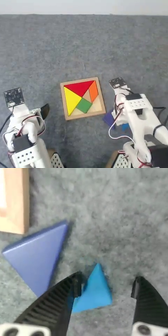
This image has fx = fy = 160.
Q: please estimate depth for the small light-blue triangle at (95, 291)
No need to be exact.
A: Around 12 centimeters.
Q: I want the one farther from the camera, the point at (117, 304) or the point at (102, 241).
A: The point at (117, 304).
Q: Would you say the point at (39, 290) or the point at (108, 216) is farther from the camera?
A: The point at (39, 290).
